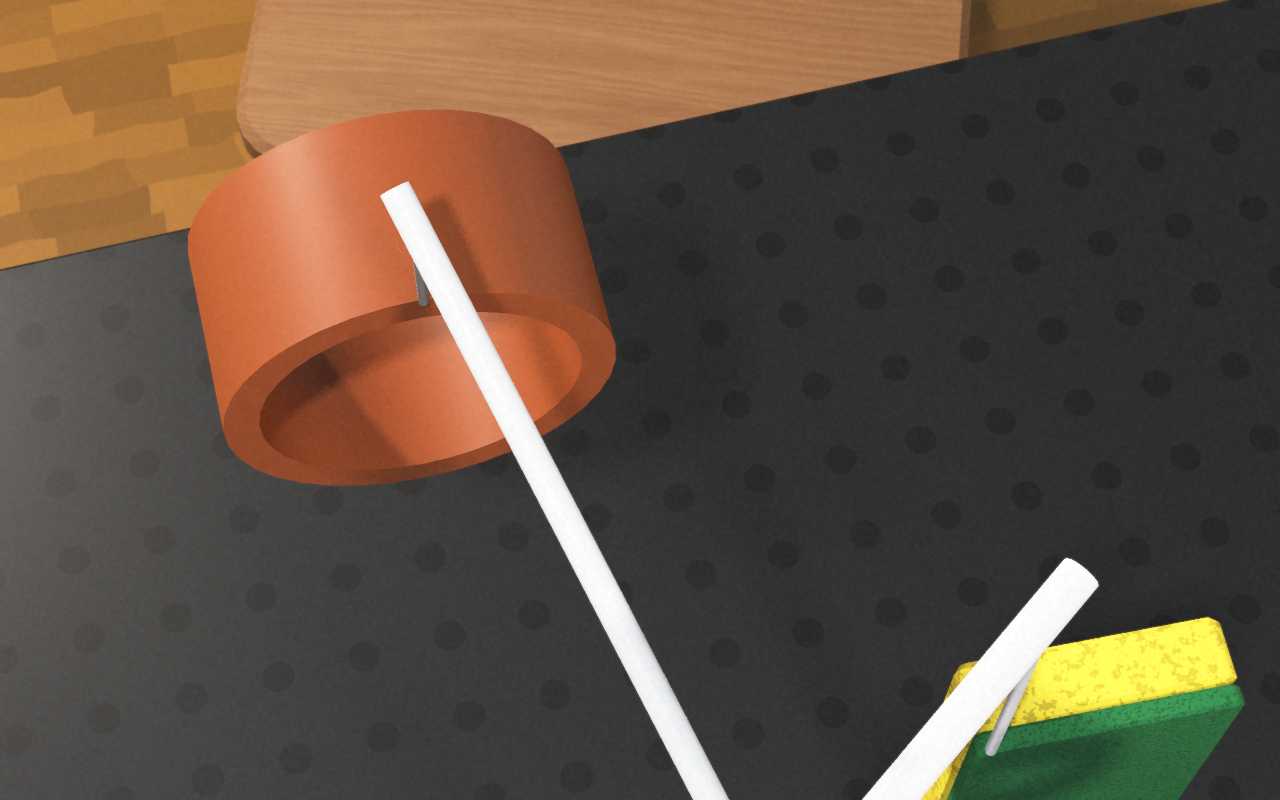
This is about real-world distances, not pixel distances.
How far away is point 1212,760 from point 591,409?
0.257 meters

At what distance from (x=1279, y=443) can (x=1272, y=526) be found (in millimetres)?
34

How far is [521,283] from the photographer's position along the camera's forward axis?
1.869 feet

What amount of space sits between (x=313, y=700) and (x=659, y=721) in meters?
0.404

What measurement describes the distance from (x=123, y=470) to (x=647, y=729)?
0.216 m

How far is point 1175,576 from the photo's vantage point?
3.090 feet

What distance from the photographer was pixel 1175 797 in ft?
2.403

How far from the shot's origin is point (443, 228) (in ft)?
1.865

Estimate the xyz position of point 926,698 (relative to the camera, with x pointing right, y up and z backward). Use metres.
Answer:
(0.102, -0.106, -0.920)

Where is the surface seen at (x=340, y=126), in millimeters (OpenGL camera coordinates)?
(-67, 61, -578)

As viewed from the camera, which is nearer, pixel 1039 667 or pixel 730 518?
pixel 1039 667

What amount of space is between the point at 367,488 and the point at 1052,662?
1.165 feet

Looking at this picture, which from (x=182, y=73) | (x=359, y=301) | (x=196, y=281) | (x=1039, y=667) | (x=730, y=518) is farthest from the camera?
(x=182, y=73)

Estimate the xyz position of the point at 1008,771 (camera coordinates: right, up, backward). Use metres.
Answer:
(0.095, -0.096, -0.672)

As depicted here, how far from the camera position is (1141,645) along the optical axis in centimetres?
66.6

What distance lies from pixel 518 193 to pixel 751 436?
390 millimetres

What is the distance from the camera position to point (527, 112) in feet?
5.136

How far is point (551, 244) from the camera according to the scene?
1.915ft

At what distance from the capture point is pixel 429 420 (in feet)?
2.098

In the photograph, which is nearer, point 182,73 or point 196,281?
point 196,281

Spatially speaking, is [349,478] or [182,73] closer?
[349,478]

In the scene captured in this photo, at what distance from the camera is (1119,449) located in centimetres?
96.3

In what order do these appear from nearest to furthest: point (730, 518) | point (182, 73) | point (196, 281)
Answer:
point (196, 281)
point (730, 518)
point (182, 73)
